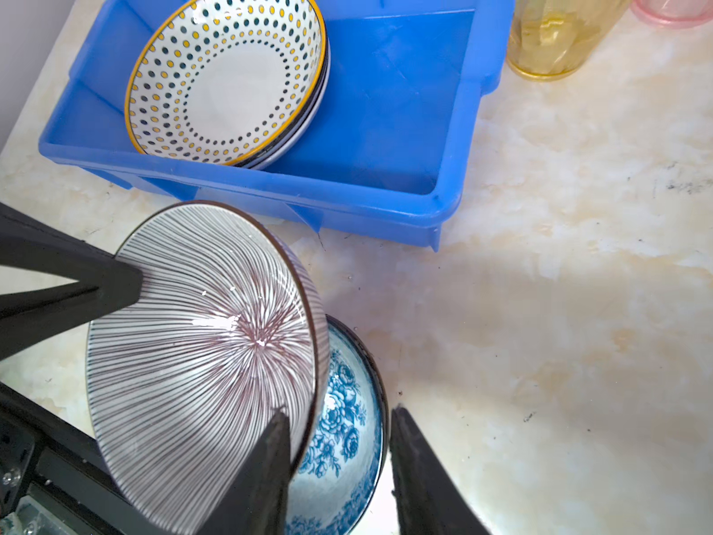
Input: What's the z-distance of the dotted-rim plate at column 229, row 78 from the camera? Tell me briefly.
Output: Around 0.293 meters.
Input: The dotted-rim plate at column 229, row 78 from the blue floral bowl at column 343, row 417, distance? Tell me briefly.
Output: Somewhere around 0.313 meters.
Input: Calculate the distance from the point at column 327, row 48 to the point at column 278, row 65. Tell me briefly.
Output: The distance is about 0.064 meters.
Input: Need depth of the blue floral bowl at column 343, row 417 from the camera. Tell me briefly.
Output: That's 0.197 meters.
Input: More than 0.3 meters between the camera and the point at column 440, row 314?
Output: No
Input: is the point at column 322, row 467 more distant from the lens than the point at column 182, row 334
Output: Yes
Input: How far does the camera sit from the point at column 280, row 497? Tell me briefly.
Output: The depth is 0.084 meters.
